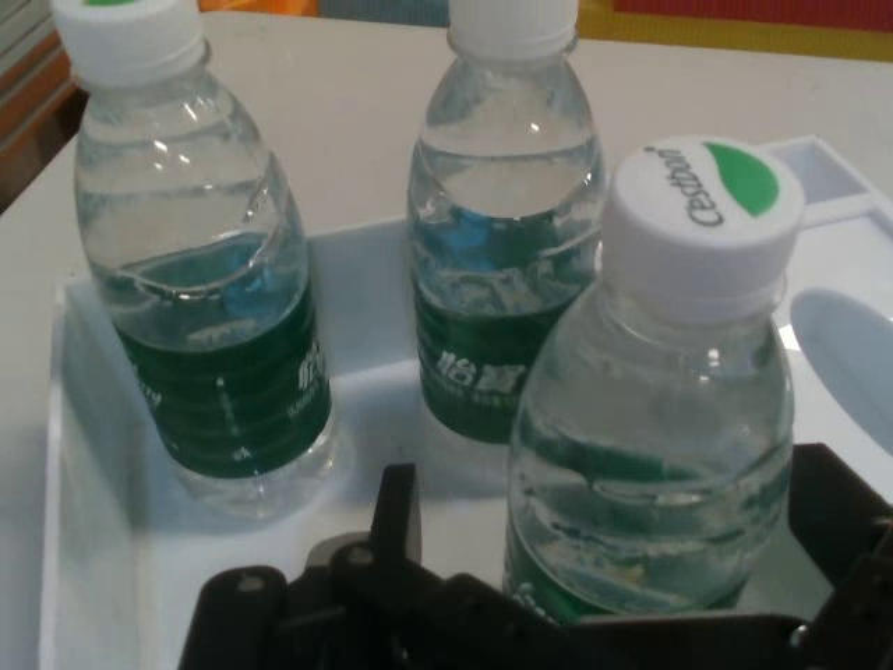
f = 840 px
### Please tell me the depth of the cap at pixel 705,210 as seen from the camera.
136 millimeters from the camera.

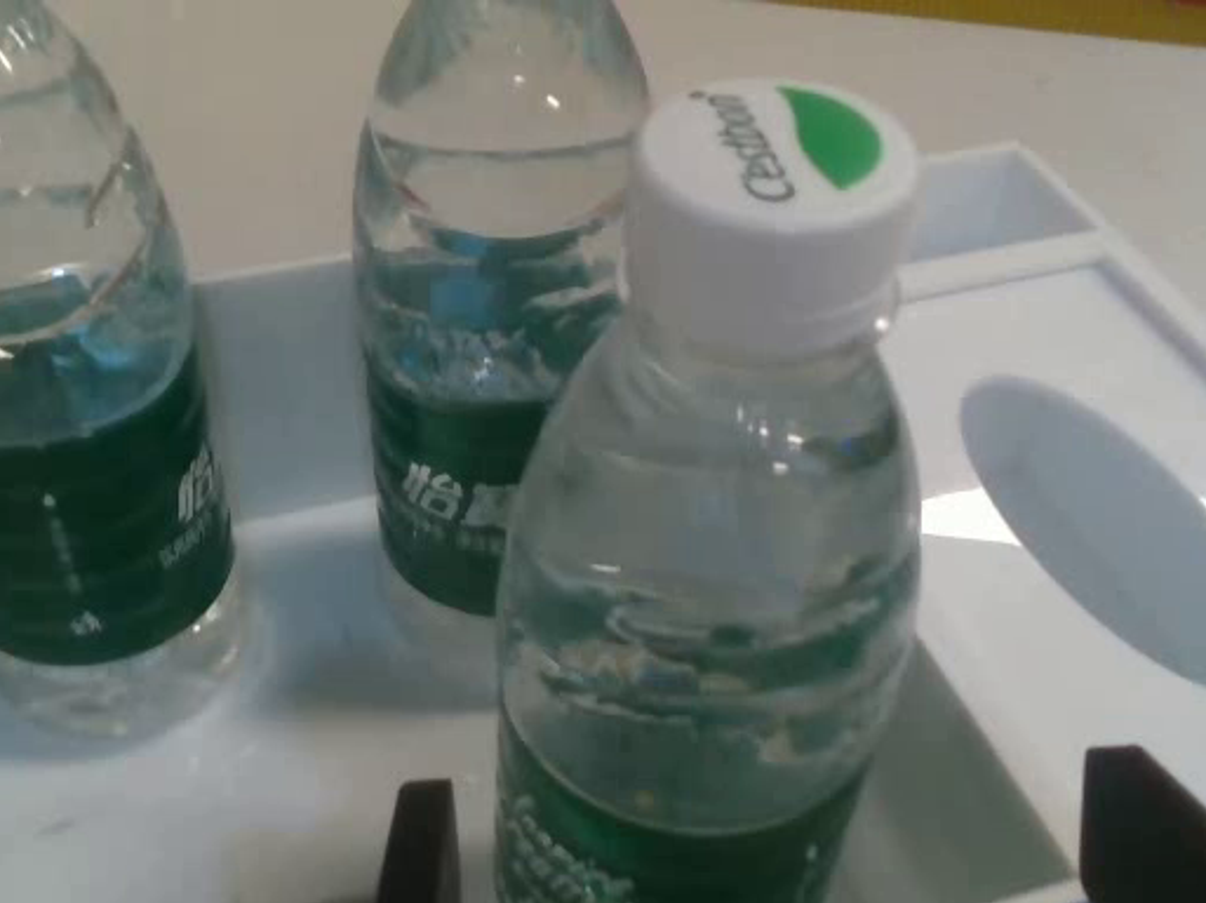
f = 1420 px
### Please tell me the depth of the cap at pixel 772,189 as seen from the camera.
151 millimeters from the camera.

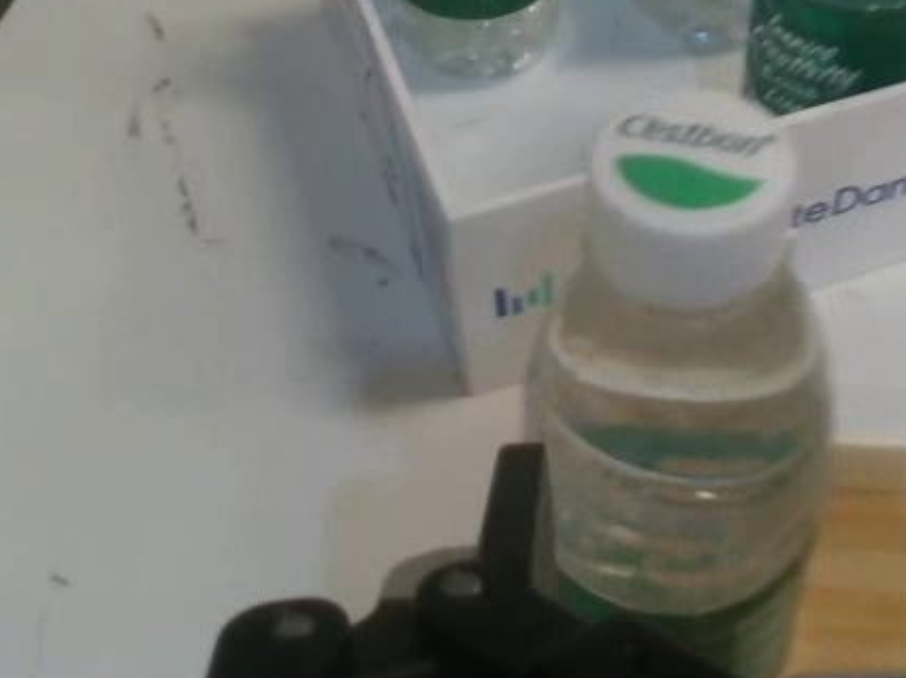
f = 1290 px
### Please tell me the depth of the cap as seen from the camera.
189 millimeters from the camera.

